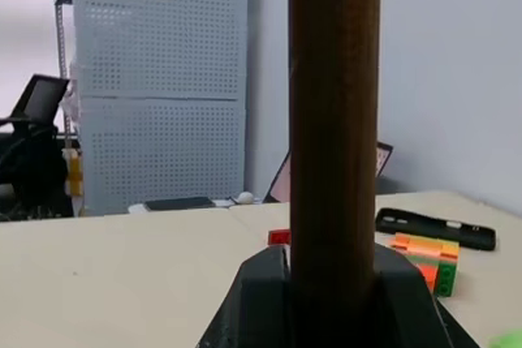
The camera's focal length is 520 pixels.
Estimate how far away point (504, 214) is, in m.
0.773
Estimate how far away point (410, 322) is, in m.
0.068
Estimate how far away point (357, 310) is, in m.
0.074
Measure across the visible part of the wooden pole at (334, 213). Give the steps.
Actual size ≈ 1.2 cm
Endpoints: (290, 213), (374, 213)
Size in pixels = 374 - 290 = 84 px
